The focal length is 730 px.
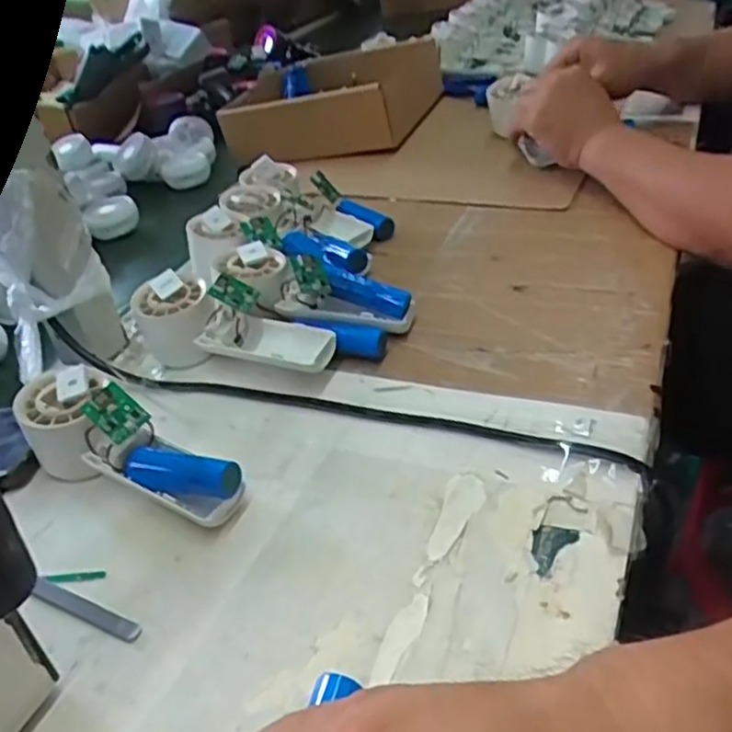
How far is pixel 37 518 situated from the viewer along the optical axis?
44.3 centimetres

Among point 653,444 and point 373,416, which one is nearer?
point 653,444

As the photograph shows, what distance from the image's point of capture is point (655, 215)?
628 mm

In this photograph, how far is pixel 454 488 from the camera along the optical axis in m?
0.42

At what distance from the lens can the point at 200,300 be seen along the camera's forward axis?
0.54 m

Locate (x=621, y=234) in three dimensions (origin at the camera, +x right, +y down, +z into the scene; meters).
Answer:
(0.228, -0.117, 0.652)

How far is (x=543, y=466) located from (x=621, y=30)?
111.5 centimetres

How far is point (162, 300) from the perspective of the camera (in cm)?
54.0

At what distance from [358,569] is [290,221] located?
15.49 inches

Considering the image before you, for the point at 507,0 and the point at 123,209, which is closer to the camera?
the point at 123,209

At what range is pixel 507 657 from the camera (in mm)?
331

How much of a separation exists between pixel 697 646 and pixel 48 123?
1.12 metres

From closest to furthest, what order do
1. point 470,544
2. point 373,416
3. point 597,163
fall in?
point 470,544, point 373,416, point 597,163

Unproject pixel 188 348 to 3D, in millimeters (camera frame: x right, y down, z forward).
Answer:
(-133, -14, 549)

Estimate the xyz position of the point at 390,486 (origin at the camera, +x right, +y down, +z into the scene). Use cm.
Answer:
(1.4, 7.1, 43.0)

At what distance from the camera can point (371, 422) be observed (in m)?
0.47

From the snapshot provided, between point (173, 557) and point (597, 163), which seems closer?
point (173, 557)

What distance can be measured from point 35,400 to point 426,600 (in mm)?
273

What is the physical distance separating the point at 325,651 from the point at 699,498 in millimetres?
918

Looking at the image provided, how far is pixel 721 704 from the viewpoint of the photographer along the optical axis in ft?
0.75

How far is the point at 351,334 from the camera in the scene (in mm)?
530

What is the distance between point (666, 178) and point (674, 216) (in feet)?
0.11

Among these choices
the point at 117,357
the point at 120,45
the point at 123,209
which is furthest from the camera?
the point at 120,45
